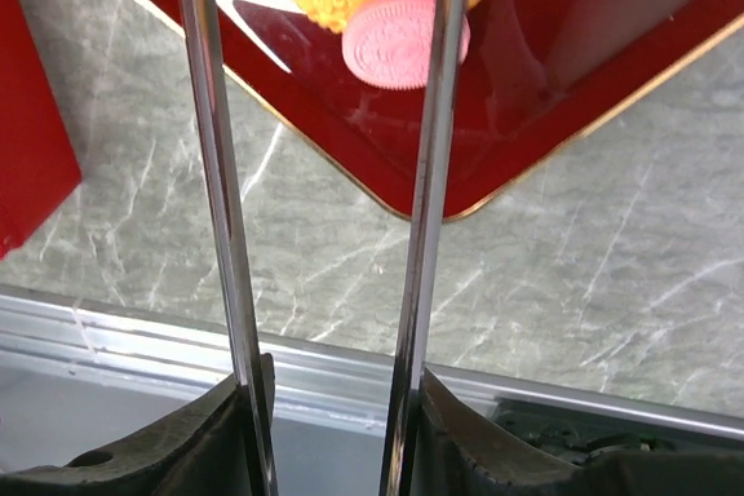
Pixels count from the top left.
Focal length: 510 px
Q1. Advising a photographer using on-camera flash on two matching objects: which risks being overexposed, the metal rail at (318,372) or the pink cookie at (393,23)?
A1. the pink cookie

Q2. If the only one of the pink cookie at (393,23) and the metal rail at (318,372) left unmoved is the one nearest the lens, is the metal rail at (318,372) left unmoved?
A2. no

